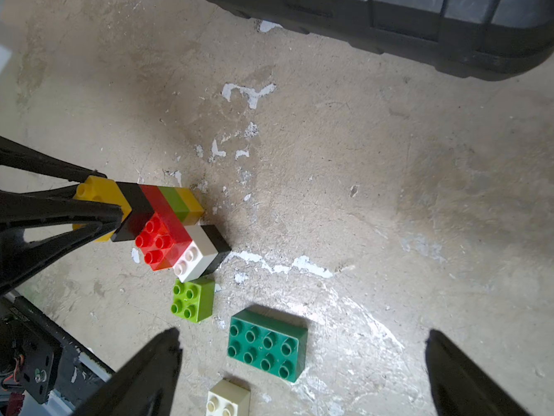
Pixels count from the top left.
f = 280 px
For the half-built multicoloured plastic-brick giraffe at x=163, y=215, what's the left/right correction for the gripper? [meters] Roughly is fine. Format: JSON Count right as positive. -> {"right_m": -0.11}
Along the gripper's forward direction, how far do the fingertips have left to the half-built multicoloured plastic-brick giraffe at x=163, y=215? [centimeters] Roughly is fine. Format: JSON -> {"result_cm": 13}
